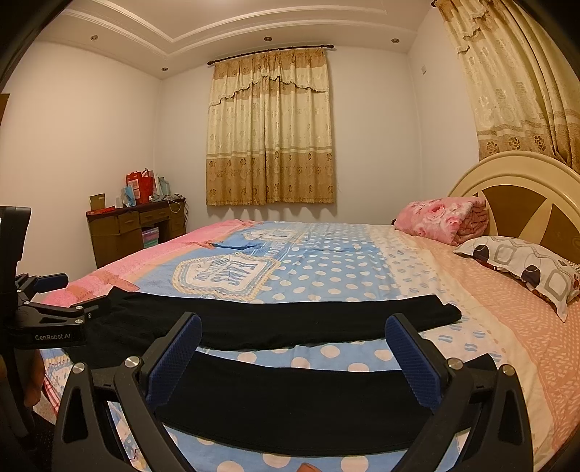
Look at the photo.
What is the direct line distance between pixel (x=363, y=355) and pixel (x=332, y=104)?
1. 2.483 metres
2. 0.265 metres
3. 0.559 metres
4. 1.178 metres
1
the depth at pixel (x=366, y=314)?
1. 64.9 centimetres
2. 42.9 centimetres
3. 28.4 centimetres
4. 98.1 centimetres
2
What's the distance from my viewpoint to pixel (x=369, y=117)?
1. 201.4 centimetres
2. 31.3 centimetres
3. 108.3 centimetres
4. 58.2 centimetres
1
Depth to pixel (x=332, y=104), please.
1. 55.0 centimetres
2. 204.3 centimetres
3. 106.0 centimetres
2
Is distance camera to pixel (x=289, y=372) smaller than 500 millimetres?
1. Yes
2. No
1
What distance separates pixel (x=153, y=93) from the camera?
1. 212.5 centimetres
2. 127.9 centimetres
1
